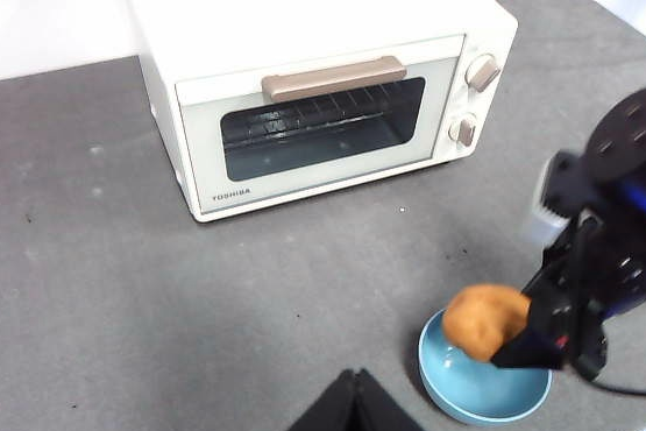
Suppose a toy car drives from the orange-brown potato straight to the photo's right side. Does it have to cross the middle of the photo?
Answer: No.
Which way, right or left in the camera view, would the handle need to slide to close the horizontal gap with the orange-brown potato?
Answer: Right.
If the robot must leave behind whichever item appears nearer the top of the photo, which of the orange-brown potato or the handle does it take?
Answer: The orange-brown potato.
Suppose a toy car drives from the bowl at pixel (478, 393) straight to the photo's right side. Does it have to cross the middle of the photo?
Answer: No.
